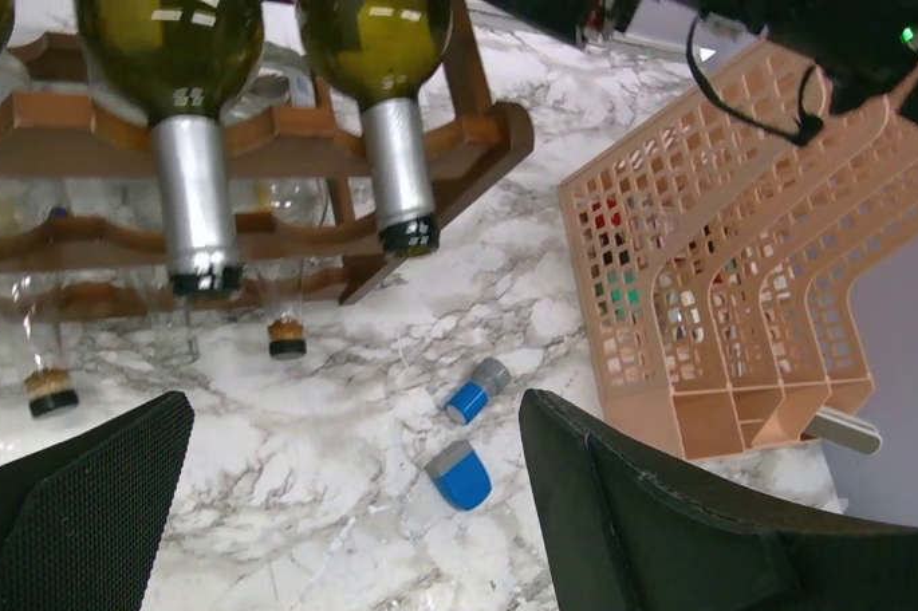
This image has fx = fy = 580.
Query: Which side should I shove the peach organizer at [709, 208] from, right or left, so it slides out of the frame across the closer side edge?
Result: left
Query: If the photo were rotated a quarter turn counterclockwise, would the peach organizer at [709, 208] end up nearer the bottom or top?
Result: top
